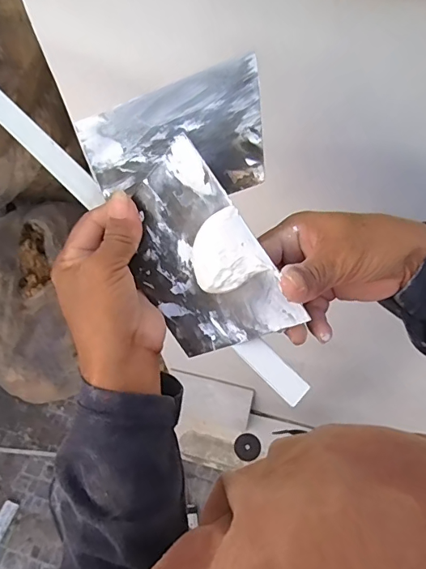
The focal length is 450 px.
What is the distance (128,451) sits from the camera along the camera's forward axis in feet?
0.999

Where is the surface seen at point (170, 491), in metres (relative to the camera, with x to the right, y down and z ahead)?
(-0.031, 0.152, 0.334)

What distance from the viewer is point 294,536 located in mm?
237

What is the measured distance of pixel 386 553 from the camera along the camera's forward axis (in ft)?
0.701

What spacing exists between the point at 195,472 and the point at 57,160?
175.1 centimetres

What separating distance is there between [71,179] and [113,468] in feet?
0.743

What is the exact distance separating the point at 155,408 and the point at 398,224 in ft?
0.694

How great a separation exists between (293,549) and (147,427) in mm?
126

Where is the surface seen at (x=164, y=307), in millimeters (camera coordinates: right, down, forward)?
(-36, 17, 344)

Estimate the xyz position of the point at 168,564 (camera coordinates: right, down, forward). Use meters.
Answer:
(-0.028, 0.179, 0.292)

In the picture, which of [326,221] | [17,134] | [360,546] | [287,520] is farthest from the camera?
[17,134]

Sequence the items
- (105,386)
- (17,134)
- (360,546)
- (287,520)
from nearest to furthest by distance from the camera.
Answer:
1. (360,546)
2. (287,520)
3. (105,386)
4. (17,134)

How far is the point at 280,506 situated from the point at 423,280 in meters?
0.184

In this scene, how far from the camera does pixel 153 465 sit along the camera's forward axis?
12.43 inches

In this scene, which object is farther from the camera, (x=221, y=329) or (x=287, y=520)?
(x=221, y=329)

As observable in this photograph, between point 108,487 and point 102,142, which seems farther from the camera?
point 102,142

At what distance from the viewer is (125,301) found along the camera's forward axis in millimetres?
296

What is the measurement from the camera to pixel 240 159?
315 mm

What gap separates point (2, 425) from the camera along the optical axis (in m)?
2.060

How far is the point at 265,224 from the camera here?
2.087 ft

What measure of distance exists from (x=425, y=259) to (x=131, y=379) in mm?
221

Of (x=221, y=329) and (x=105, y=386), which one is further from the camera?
(x=221, y=329)

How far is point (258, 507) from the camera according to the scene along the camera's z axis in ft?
0.904
